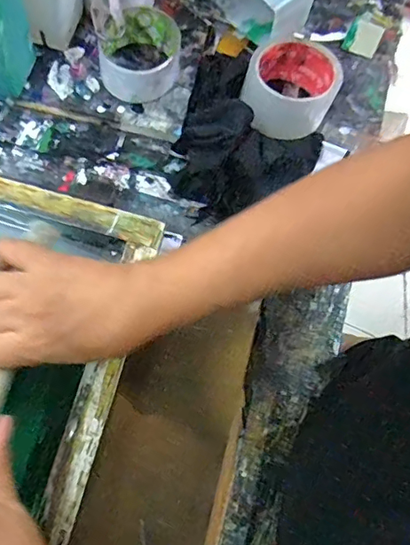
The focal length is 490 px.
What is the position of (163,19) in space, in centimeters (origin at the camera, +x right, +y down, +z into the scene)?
(-4.7, -25.8, 52.5)

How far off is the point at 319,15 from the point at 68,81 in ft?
0.988

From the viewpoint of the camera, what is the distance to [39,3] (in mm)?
489

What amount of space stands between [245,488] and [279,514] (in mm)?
35

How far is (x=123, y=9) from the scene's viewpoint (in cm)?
52.9

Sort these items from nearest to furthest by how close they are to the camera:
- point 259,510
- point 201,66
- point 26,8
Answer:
point 259,510, point 26,8, point 201,66

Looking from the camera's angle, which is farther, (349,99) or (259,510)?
(349,99)

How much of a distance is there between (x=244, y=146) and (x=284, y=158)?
0.142 ft

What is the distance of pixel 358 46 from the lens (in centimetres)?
62.9

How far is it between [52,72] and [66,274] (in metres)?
0.303

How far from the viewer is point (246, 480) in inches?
17.23

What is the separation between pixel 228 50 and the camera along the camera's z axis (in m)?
0.598

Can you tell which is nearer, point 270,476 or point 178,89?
point 270,476

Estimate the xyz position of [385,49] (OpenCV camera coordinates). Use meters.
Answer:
(0.200, -0.255, 0.636)

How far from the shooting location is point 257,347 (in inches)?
19.04

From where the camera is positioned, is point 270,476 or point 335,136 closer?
point 270,476

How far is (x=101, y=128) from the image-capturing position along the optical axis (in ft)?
1.749

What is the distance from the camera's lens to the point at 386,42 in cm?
63.7

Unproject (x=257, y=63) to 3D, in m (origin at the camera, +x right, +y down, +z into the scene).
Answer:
(0.048, -0.213, 0.540)

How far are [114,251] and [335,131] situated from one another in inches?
10.94

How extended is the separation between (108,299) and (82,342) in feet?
0.116

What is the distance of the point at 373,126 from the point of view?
1.956 feet

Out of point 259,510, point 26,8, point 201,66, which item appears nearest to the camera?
point 259,510
